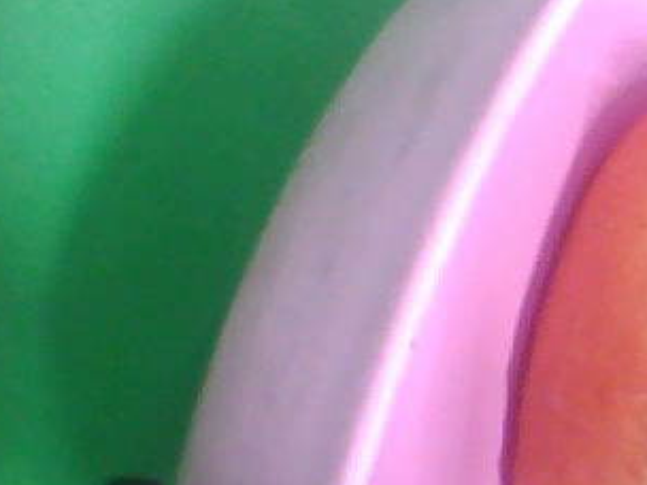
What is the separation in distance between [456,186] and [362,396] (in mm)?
18

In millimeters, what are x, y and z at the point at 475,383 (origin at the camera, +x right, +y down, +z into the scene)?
(22, 21, 159)

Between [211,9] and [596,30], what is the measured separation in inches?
2.25

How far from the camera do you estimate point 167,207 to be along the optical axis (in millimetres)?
162

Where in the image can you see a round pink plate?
[420,298]

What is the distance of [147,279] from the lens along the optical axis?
0.531 ft

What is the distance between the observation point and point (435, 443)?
0.152m

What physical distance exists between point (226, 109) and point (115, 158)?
22 millimetres

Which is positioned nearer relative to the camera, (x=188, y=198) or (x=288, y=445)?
(x=288, y=445)

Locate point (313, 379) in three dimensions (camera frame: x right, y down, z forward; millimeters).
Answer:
(-1, 11, 86)

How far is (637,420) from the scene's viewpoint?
5.99 inches

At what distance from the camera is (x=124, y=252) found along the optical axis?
158 mm

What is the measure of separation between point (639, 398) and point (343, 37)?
7.6 cm

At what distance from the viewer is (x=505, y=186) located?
0.156 meters

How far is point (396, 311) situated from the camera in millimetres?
83

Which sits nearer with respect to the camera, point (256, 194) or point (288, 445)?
point (288, 445)

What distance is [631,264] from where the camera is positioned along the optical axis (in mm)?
158
